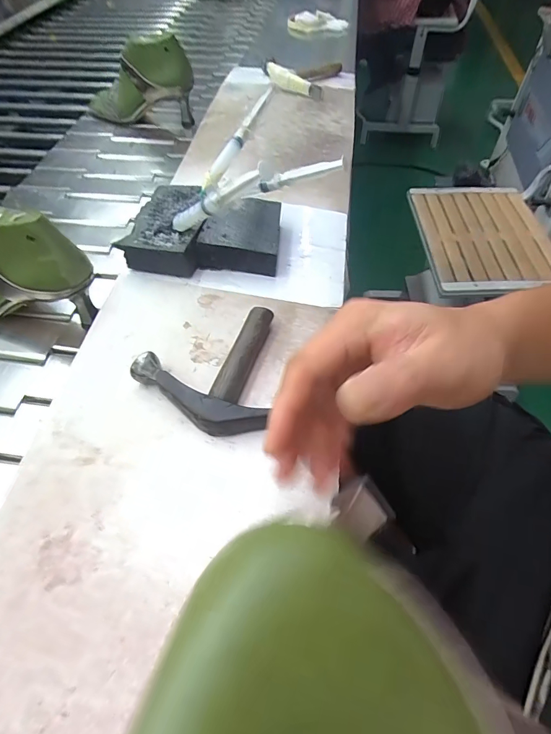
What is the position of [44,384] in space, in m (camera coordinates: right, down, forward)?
(-0.247, 0.019, 0.427)

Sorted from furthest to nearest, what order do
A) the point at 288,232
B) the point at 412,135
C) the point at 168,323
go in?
the point at 412,135 > the point at 288,232 > the point at 168,323

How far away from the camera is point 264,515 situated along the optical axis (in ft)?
0.968

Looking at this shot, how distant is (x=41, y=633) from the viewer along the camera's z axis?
9.81 inches

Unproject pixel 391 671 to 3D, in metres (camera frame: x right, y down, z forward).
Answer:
(0.028, 0.072, 0.095)

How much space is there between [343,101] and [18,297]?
64.5 centimetres

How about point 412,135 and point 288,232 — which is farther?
point 412,135

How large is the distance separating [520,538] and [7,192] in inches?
33.71

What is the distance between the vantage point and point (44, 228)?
37.5 cm

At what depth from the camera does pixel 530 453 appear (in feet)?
1.451

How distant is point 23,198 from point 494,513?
0.788 meters

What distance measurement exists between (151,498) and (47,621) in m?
0.094

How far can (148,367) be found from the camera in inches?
13.44

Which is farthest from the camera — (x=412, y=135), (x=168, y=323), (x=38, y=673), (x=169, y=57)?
(x=412, y=135)

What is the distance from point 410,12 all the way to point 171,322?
205.7 centimetres

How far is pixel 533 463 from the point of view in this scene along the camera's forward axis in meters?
0.434

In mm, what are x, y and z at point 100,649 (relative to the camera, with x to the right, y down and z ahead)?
(-108, 175, 246)

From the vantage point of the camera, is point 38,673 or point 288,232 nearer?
point 38,673

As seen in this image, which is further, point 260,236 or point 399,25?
point 399,25

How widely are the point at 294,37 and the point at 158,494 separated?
4.106 feet

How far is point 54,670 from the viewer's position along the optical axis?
23.9cm

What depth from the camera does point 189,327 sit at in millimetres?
398

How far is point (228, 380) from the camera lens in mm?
336
